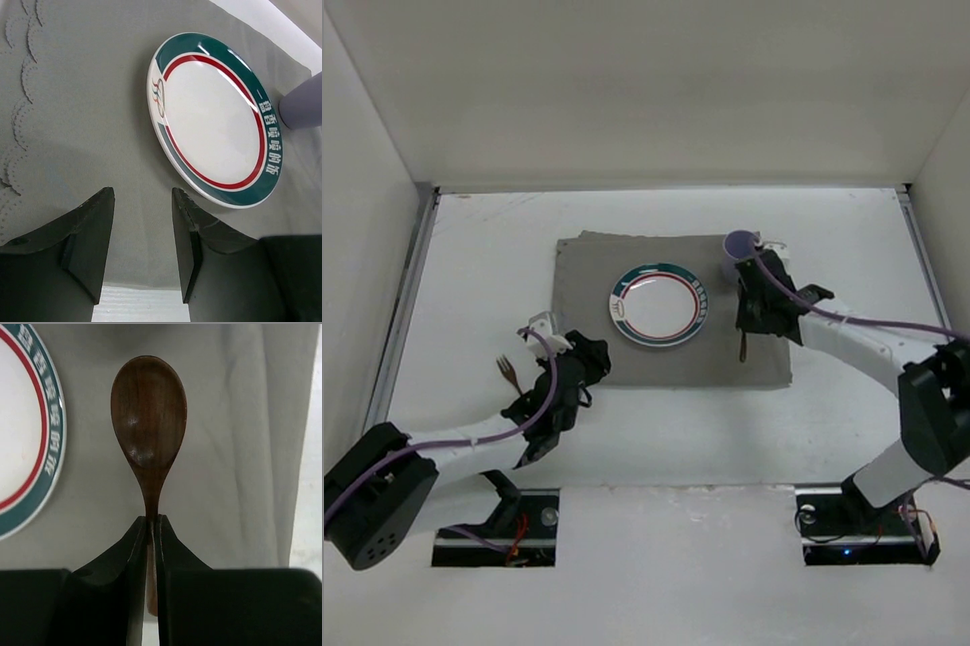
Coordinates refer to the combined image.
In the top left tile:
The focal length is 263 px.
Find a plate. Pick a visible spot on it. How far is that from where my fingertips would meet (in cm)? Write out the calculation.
Where the fingertips would meet: pixel (146, 193), depth ≈ 14.9 cm
Plate: pixel (215, 120), depth ≈ 29.7 cm
Ahead = object depth − fingertip depth = 29.7 − 14.9 = 14.8 cm
Right of the fingertips ≈ 7.3 cm
Down from the fingertips ≈ -6.6 cm
Straight-line distance = √(ahead² + right² + down²) = √(14.8² + 7.3² + (-6.6)²) = 17.8 cm
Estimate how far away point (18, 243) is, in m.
0.070
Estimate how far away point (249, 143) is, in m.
0.321
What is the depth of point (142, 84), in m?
0.253
